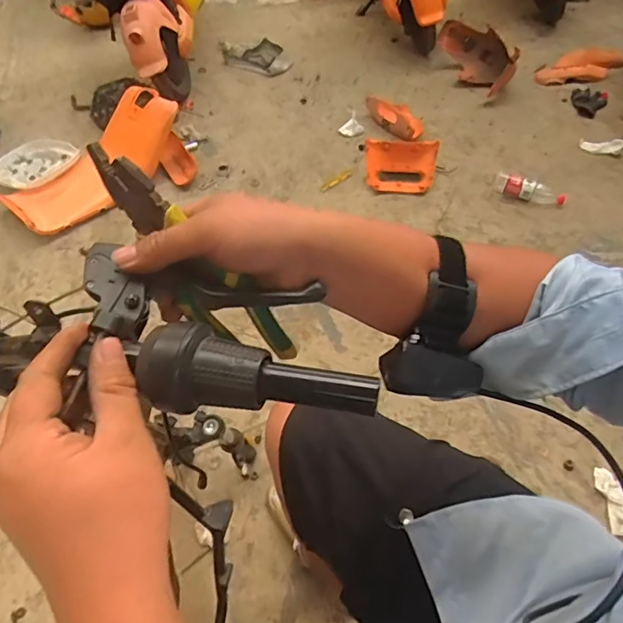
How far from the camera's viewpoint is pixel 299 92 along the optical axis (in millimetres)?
2158

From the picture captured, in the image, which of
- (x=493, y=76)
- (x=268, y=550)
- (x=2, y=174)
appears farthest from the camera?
(x=493, y=76)

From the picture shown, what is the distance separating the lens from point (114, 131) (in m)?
1.839

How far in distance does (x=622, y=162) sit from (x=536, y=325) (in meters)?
1.822

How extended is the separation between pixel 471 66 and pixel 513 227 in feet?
3.425

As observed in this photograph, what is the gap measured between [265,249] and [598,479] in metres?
1.017

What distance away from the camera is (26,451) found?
247 millimetres

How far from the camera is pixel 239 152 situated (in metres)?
1.910

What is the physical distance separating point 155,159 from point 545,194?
1.335 meters

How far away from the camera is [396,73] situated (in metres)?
2.211

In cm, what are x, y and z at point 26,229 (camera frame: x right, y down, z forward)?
(-91.8, -26.7, 170.6)

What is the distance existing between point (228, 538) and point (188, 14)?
6.539ft

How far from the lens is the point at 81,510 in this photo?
0.242 m

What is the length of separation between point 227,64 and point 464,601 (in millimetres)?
2304

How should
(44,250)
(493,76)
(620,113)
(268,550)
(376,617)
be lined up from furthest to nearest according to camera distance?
1. (493,76)
2. (620,113)
3. (44,250)
4. (268,550)
5. (376,617)

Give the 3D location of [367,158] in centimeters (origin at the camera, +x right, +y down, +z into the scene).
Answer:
(19.5, -52.8, 177.8)

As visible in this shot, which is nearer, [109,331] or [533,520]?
[109,331]

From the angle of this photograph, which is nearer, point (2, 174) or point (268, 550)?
point (268, 550)

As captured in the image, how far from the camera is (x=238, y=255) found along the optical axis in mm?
334

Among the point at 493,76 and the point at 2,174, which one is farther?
the point at 493,76

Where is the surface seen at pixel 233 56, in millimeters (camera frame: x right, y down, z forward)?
(-360, -1174, 2353)

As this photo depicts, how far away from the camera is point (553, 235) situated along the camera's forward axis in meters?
1.547

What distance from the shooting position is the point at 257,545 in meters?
1.050
